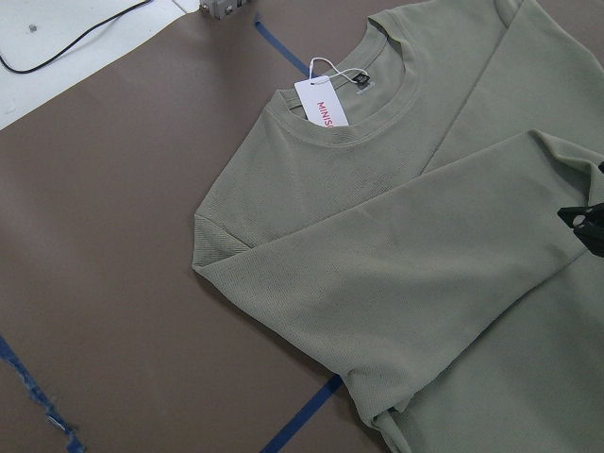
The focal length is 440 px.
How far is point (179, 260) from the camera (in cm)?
40.4
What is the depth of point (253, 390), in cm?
36.8
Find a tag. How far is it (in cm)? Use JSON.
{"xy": [319, 99], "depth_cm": 48.0}
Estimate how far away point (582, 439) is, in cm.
37.2
